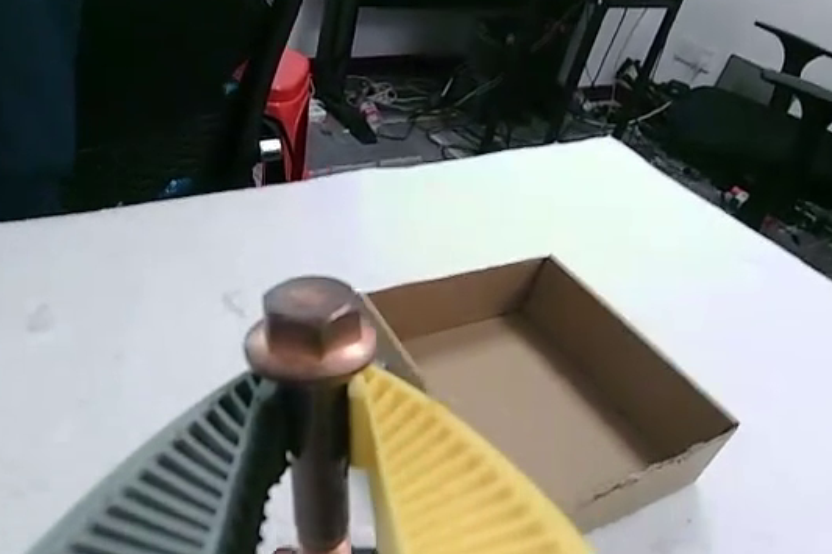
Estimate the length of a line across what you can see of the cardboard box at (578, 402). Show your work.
Physical size ≈ 18.6 cm
Opposite edges: (433, 281), (679, 487)
Apparent size = √((679 - 433)² + (487 - 281)²) = 321 px
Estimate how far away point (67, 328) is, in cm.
43.2
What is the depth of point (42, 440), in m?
0.363
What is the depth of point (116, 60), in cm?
69.7
